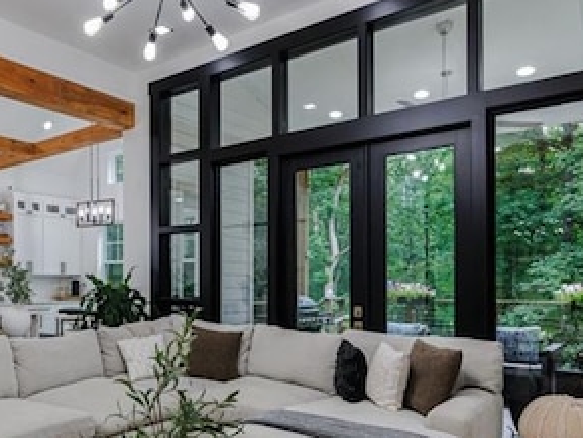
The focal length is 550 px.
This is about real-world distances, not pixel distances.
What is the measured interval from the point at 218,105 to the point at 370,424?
360cm

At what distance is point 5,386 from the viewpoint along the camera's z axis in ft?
10.7

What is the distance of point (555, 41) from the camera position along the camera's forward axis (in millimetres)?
4250

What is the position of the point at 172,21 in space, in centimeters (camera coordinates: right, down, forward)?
(-107, -170, 493)

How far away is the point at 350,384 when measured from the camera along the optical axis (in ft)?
12.0

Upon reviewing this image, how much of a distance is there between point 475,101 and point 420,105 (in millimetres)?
365

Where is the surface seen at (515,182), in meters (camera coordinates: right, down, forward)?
(1.44, -0.21, 4.30)

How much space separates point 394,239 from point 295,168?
1.09 meters

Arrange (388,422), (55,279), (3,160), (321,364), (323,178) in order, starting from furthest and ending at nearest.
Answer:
(55,279) → (3,160) → (323,178) → (321,364) → (388,422)

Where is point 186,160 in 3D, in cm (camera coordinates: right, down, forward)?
(-110, -59, 568)

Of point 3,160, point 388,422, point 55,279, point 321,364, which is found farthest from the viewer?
point 55,279

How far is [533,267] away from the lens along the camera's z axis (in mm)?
4161

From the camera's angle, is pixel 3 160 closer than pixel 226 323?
No

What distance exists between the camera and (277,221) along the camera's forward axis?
507cm

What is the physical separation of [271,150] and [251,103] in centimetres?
59

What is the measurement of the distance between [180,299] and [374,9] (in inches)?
122

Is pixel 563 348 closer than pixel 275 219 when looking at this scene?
Yes

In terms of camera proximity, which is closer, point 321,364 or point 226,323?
point 321,364

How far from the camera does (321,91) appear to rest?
5.05 m

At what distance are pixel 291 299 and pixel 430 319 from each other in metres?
1.18

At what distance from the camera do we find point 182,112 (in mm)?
5893

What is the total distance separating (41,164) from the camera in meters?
9.28

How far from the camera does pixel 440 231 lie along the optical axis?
443cm
